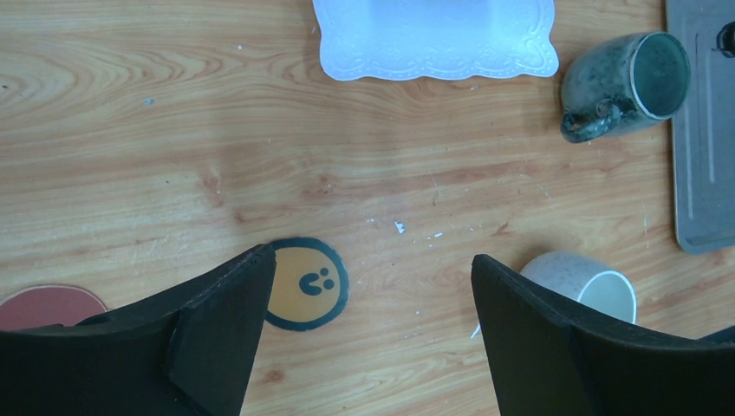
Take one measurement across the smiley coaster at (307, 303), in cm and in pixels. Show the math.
Physical span ≈ 8.2 cm
Edges: (305, 330), (312, 238)
Span in the image = √((312 - 305)² + (330 - 238)²) = 92 px
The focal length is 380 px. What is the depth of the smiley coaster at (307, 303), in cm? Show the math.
Depth = focal length × physical span / span in the image = 380 × 8.2 / 92 = 33.9 cm
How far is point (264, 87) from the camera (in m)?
0.312
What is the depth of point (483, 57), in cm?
36.7
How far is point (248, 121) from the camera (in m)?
0.309
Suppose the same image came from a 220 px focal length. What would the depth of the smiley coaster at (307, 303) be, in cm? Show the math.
Depth = focal length × physical span / span in the image = 220 × 8.2 / 92 = 19.6 cm
